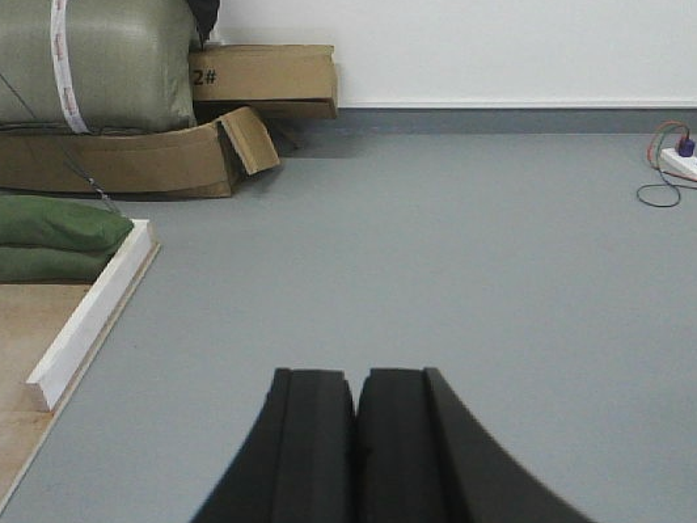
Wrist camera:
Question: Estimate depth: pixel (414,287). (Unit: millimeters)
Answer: 1695 mm

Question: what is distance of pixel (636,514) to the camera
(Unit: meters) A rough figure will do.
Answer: 1.13 m

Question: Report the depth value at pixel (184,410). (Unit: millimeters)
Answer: 1356 mm

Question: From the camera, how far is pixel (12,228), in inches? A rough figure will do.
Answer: 66 in

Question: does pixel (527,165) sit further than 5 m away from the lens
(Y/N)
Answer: N

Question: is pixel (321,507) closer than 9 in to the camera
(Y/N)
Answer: Y

